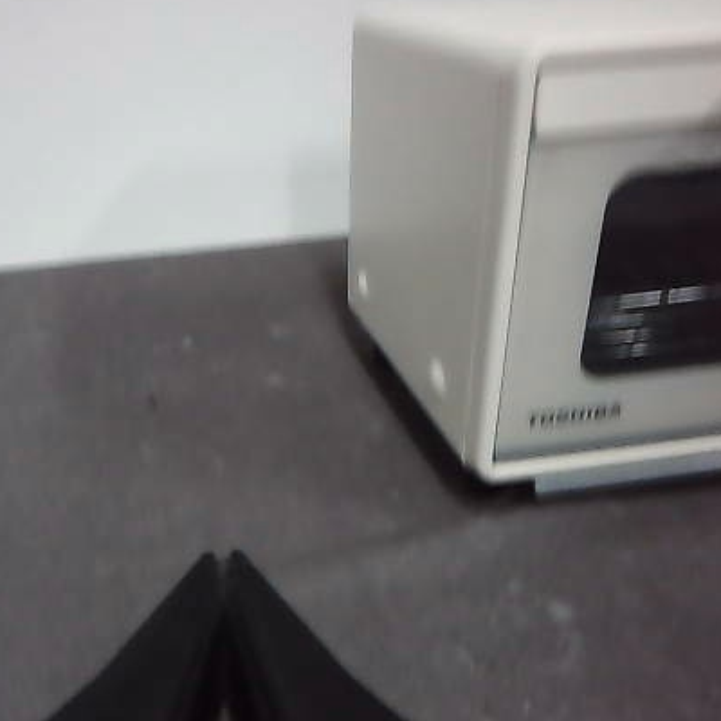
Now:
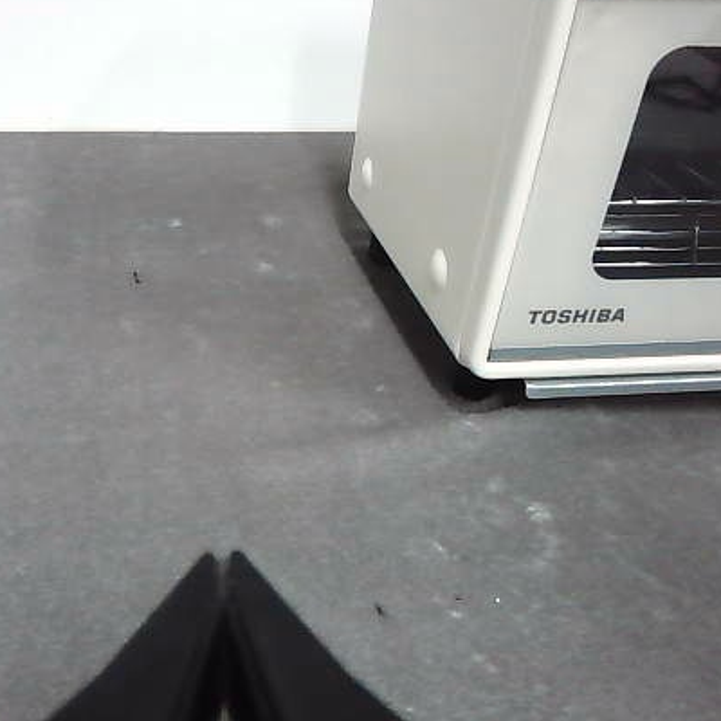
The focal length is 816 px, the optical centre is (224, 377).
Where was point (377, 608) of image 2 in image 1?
out of view
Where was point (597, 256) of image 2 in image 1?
[584, 358]
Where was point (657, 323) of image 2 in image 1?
[651, 414]
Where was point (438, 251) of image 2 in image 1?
[435, 360]
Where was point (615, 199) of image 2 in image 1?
[593, 305]
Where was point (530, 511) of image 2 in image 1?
[552, 610]
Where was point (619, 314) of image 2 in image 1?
[614, 410]
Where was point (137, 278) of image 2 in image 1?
[154, 402]
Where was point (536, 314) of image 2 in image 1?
[534, 417]
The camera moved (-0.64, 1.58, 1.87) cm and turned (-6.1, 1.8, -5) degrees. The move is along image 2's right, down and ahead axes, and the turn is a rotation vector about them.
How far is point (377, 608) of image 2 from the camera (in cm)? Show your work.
In image 1: out of view, so can't triangulate
Depth by eye: about 27.3 cm
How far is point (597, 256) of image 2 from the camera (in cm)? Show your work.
In image 1: (584, 358)
Lens distortion: small
Corrected for the turn = (584, 358) rotated by (6.1, -1.8, 5) degrees = (560, 302)
Shift in y = 302 - 256 = 46 px
Pixels from centre = 302 - 377 = -75 px
Depth = (focal length * move down - pixels from centre * move ahead) / shift = (816 * 1.58 - (-75) * 1.87) / 46 = (1289.28 - (-140.25)) / 46 = 1429.53 / 46 = 31.1 cm
